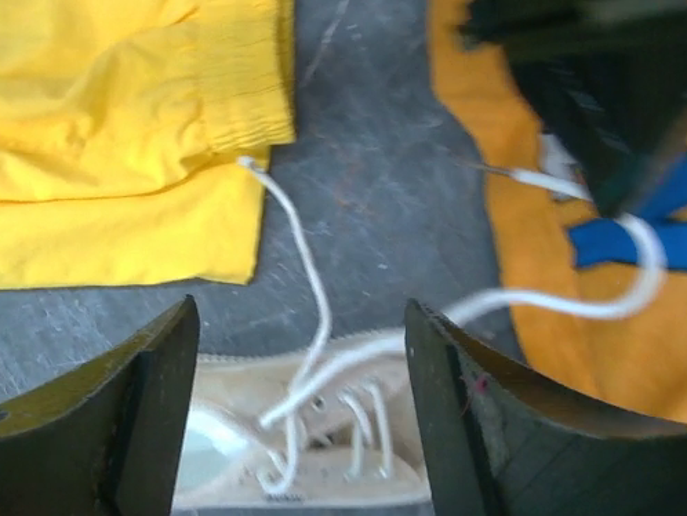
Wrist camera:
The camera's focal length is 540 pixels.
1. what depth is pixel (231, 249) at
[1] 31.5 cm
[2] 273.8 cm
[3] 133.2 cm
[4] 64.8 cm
[1]
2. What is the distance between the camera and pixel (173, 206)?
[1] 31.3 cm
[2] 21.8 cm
[1]
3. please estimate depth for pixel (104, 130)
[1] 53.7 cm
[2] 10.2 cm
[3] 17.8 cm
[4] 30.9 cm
[4]
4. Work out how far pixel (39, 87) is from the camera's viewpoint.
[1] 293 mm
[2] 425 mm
[1]
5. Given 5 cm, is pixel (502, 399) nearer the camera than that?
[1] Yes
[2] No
[2]
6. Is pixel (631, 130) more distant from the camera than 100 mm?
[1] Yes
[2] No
[1]
